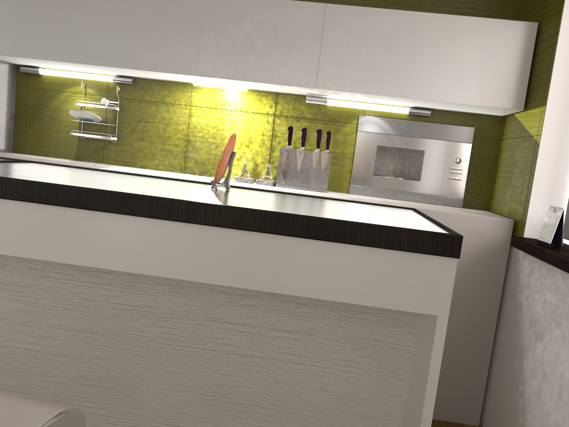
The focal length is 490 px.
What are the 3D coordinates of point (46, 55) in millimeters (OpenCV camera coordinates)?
(-1300, -865, 2697)

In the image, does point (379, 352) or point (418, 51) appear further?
point (418, 51)

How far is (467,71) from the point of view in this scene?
2.50 metres

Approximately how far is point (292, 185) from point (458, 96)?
1001mm

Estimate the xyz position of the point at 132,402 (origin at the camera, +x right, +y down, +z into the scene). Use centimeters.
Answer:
(-46, 57, 148)

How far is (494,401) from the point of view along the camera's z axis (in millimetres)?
2444

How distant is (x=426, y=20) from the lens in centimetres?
249

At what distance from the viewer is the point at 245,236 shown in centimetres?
118

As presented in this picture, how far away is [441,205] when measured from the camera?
2891 millimetres

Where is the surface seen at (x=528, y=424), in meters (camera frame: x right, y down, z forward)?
(1.01, 0.88, 2.05)

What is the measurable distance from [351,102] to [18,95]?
2.07 metres

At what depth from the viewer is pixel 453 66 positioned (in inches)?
98.4

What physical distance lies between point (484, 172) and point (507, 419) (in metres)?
1.33

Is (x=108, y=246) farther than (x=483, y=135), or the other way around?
(x=483, y=135)

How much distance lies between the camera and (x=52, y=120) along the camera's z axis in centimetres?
308

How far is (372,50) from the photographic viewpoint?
253 cm

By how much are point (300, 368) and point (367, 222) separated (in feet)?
1.63

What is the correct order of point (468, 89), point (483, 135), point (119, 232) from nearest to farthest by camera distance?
1. point (119, 232)
2. point (468, 89)
3. point (483, 135)

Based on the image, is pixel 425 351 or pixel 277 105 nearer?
pixel 425 351

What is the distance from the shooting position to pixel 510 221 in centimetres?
243

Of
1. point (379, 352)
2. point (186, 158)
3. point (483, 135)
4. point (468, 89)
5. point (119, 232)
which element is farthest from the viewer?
point (186, 158)

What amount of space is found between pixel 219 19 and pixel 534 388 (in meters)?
2.29

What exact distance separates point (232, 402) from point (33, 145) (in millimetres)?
2403
